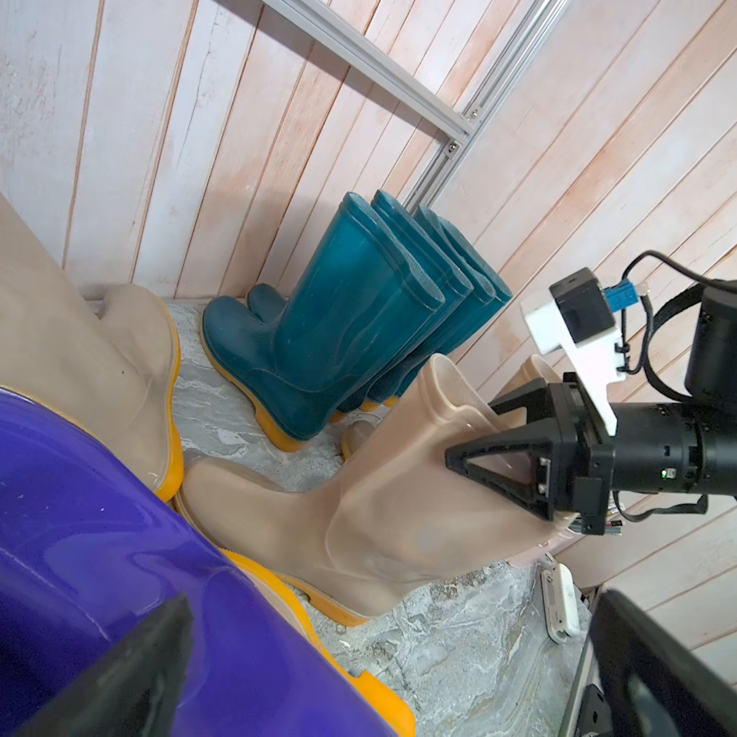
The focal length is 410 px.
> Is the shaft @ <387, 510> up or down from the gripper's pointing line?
Down.
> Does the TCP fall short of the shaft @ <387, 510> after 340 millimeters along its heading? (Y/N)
N.
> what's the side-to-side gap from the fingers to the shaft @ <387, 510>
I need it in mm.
4 millimeters to the left.
